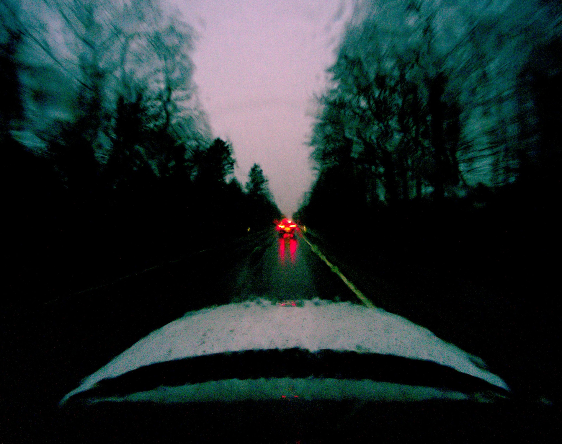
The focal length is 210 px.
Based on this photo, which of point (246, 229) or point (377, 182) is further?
point (246, 229)

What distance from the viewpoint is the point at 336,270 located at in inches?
261

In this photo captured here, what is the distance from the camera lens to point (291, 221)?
21.7 m

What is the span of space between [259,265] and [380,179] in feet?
63.1

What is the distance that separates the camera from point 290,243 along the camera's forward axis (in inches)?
854

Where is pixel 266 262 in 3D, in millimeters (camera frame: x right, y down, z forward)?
(-684, 1572, 7957)

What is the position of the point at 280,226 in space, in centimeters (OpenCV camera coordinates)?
(-50, 60, 2175)

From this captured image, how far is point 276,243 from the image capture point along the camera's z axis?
21.7 metres

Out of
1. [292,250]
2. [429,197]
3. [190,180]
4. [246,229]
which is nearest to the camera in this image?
[429,197]

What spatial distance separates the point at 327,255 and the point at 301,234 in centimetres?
1206

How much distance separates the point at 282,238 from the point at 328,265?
1419 centimetres

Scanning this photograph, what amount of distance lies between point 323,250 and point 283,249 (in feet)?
34.4

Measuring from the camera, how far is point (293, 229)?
71.2 feet

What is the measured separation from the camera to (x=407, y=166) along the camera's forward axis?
54.4ft

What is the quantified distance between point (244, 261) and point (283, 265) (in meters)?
1.85

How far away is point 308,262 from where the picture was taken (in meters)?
7.85

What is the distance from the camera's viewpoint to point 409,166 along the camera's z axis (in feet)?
54.0

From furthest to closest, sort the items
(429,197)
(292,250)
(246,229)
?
(246,229) → (292,250) → (429,197)

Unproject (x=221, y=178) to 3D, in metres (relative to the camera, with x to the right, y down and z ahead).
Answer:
(-7.56, -4.91, 25.01)

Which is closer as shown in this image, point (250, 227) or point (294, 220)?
point (294, 220)

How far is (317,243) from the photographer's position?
14.9 metres

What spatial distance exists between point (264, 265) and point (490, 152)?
11.9 metres
